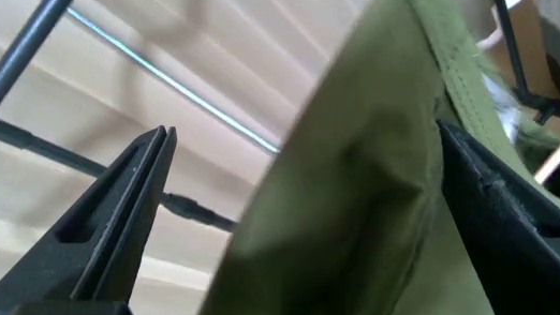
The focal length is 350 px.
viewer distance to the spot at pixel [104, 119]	701 mm
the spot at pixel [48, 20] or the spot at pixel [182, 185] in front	the spot at pixel [48, 20]
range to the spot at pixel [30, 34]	362 mm
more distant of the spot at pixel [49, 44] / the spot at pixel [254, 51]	the spot at pixel [254, 51]
